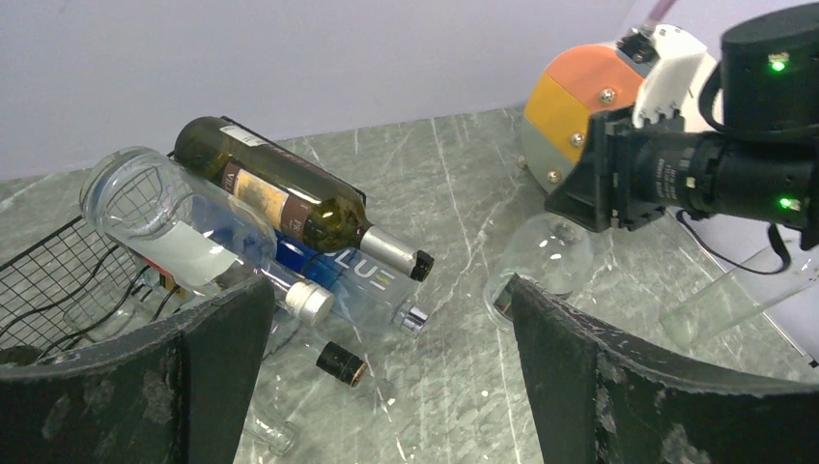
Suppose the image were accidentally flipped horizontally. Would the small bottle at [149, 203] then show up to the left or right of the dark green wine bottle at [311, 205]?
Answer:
right
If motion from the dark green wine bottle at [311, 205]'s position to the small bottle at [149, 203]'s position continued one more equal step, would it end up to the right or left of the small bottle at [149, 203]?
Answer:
left
